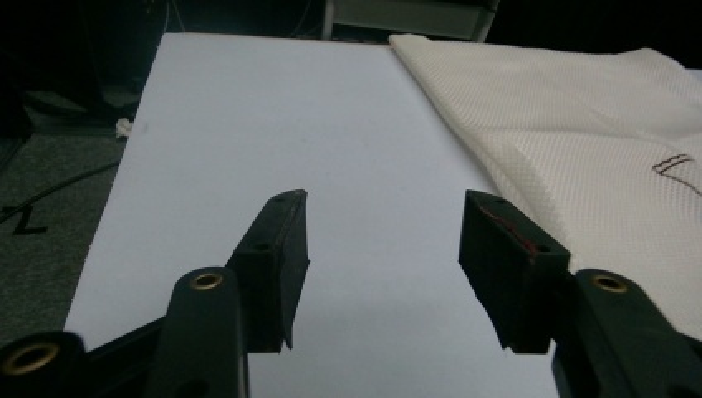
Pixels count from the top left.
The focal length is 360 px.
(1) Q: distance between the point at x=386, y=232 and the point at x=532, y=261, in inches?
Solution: Estimated: 5.7 in.
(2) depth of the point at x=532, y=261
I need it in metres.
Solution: The camera is 0.071 m from the point at x=532, y=261.
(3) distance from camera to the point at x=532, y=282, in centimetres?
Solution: Estimated at 7.2 cm.
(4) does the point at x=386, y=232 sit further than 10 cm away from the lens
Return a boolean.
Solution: true
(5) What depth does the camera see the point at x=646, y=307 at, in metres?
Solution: Roughly 0.060 m.
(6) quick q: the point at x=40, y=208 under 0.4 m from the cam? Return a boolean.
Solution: false
